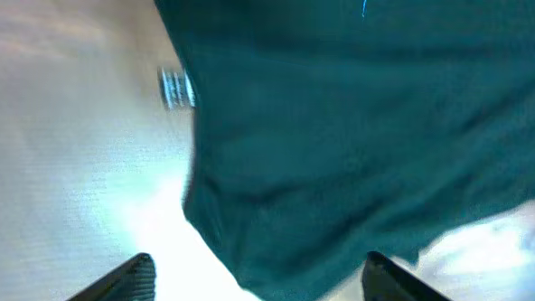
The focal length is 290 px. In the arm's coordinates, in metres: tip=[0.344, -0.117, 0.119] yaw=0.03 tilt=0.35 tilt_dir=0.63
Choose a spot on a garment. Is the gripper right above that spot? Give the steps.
Garment: at (369, 112)
Spot straight below the gripper: (202, 164)
Error right in the picture ≈ 0.137 m
Error up in the picture ≈ 0.036 m
Picture right, in the arm's axes = (cos(yaw), sin(yaw)) = (cos(0.03), sin(0.03)) = (1.000, 0.030)
Picture up, in the arm's axes = (-sin(yaw), cos(yaw)) = (-0.030, 1.000)
Move = error right · picture right + error up · picture up = 0.137 · (1.000, 0.030) + 0.036 · (-0.030, 1.000) = (0.136, 0.040) m
Target = tip + move = (0.344, -0.117) + (0.136, 0.040) = (0.480, -0.077) m
Distance to move = √(0.136² + 0.040²) = 0.142 m
Lined up (within 0.02 m)? 0.142 ≥ 0.02, so no
